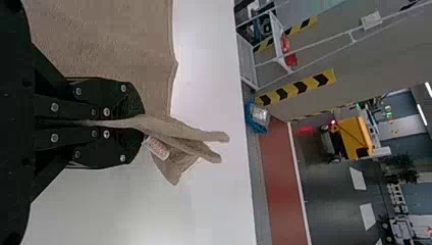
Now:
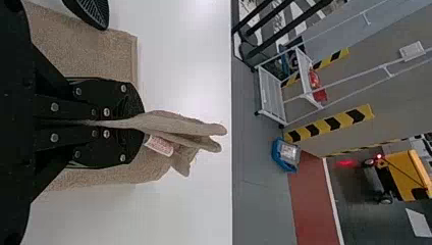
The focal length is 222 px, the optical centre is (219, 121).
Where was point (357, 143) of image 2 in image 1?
[319, 106]
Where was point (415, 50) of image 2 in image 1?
[373, 19]
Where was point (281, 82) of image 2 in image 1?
[253, 47]
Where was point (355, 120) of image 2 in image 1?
[320, 84]
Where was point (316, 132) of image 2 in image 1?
[285, 95]
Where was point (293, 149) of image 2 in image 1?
[264, 112]
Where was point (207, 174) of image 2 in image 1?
[226, 92]
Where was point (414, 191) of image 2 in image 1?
[357, 150]
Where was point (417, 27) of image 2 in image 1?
out of view
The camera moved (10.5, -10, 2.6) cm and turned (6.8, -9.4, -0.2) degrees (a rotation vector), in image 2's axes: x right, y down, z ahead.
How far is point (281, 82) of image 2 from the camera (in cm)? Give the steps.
Match in image 1: (253, 47)
Lens distortion: small
Corrected for the turn = (253, 47) rotated by (-6.8, 9.4, 0.2) degrees = (290, 73)
Shift in x = 290 - 281 = 9 px, too small to triangulate
Depth by eye ~ 247.2 cm
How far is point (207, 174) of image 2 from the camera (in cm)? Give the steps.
Match in image 1: (226, 92)
Lens distortion: small
Corrected for the turn = (226, 92) rotated by (-6.8, 9.4, 0.2) degrees = (263, 118)
Shift in x = 263 - 207 = 56 px
Pixels from centre = 263 - 219 = 44 px
Depth = (focal length * move right - pixels from centre * move ahead) / shift = (222 * 10.5 - 44 * 2.6) / 56 = (2331 - 114.4) / 56 = 2216.6 / 56 = 39.6 cm
